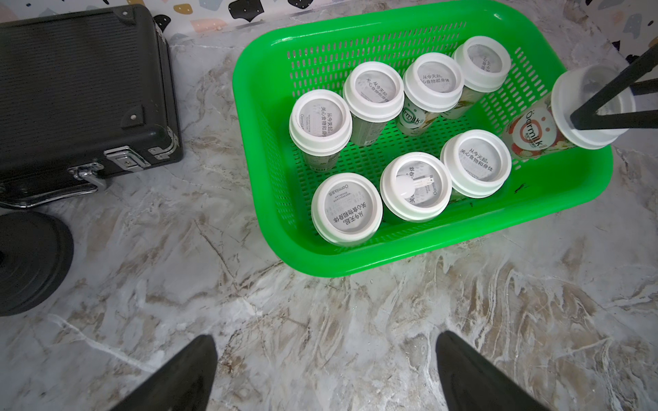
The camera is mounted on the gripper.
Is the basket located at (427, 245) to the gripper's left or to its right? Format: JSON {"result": "right"}
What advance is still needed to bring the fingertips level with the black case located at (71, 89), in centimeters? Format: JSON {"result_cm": 24.1}
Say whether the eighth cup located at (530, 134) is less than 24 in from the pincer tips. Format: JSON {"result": true}
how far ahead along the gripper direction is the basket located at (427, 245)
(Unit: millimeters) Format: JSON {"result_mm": 106}
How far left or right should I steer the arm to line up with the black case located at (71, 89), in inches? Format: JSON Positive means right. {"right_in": -11.8}
